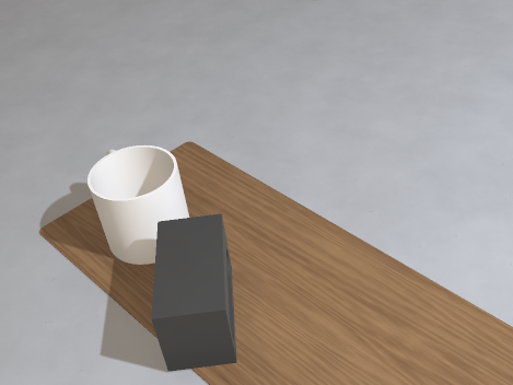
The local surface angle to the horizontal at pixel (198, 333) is 90°.
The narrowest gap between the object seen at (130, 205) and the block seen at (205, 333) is 0.8 inches.
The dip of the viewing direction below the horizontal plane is 39°.
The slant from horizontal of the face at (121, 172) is 90°.
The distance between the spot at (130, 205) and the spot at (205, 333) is 5.7 inches.
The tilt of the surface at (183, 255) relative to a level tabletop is 0°.
